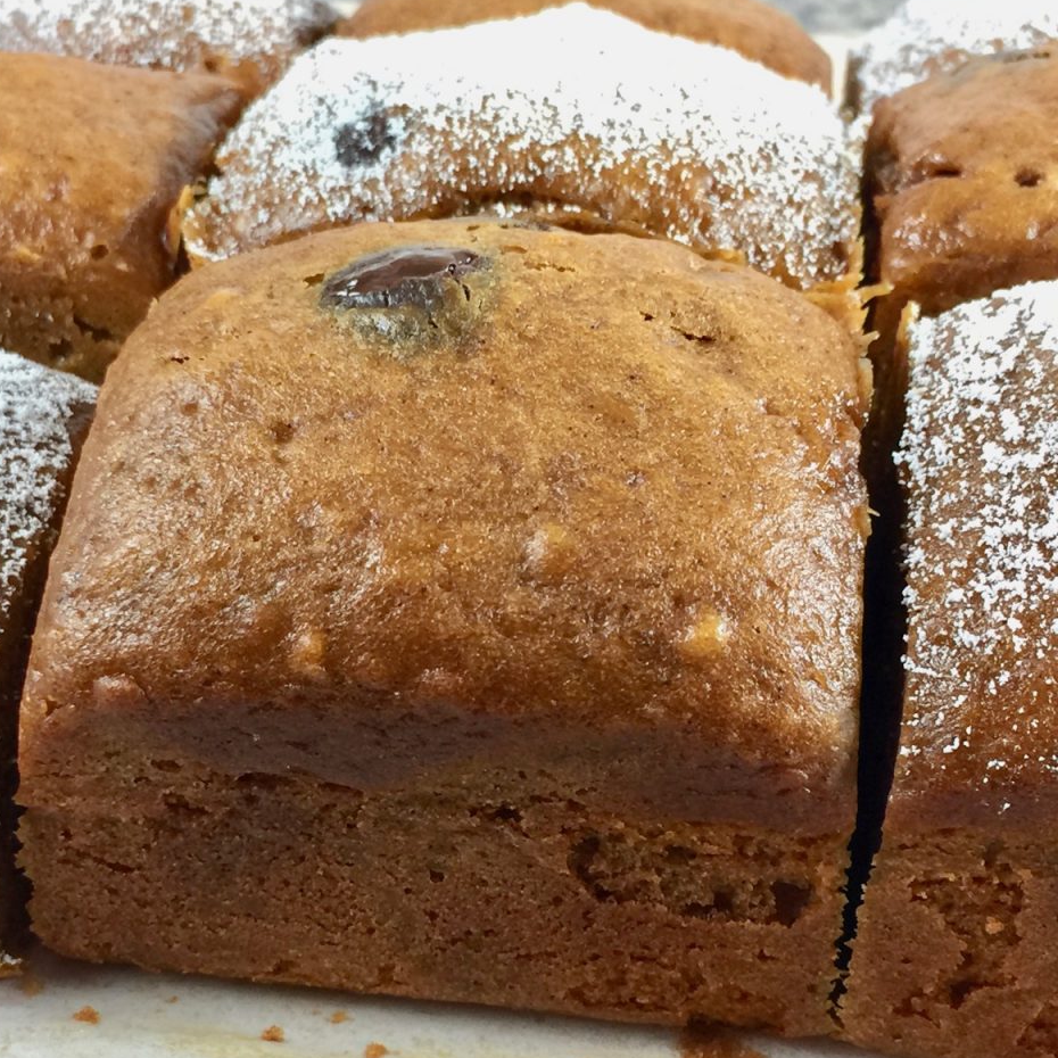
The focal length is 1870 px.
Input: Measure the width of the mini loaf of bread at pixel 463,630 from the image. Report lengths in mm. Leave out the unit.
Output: 56
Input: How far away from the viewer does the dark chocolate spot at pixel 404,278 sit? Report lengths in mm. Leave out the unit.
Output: 130
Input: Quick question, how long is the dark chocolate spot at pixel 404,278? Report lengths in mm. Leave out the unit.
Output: 12
